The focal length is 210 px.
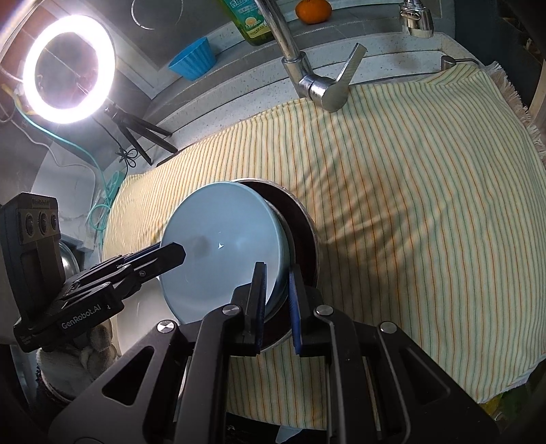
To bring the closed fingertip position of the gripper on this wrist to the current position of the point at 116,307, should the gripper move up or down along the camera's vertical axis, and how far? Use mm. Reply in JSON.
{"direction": "down", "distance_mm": 18}

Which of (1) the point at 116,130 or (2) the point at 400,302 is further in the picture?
(1) the point at 116,130

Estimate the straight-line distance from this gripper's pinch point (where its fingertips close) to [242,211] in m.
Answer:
0.052

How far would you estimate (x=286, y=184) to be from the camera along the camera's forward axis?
0.242m

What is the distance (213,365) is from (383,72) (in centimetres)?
44.1

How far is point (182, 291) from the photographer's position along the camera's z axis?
154 mm

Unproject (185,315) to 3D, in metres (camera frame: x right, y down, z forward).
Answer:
(-0.067, 0.075, 0.137)

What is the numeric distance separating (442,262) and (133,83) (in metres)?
0.778

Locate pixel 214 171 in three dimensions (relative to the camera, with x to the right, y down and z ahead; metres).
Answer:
(-0.091, -0.068, 0.305)

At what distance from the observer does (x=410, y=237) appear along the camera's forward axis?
0.167m

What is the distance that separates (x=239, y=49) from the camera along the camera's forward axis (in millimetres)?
363

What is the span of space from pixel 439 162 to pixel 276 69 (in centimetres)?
35.5

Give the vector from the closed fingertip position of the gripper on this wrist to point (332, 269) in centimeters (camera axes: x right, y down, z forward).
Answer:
(5.4, 1.4, 6.0)

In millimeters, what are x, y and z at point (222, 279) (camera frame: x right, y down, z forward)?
(-43, 53, 167)

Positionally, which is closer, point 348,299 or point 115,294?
point 115,294

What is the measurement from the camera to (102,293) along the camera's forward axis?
0.086 m

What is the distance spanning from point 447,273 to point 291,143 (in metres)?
0.232

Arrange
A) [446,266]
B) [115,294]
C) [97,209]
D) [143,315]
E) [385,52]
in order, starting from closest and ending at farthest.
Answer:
[115,294], [446,266], [143,315], [385,52], [97,209]

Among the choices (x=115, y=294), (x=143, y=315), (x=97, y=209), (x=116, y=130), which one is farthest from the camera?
(x=97, y=209)

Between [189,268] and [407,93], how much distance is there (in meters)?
0.335

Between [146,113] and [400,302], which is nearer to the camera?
[400,302]

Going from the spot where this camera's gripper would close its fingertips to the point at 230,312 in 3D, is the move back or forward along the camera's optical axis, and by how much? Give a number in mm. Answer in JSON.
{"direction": "back", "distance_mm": 53}

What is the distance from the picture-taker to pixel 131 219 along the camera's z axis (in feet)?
1.268

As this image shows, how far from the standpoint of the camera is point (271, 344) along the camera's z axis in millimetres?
122

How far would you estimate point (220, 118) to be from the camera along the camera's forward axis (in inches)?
16.56

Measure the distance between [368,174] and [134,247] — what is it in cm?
40.5

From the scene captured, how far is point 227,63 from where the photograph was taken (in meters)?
0.352
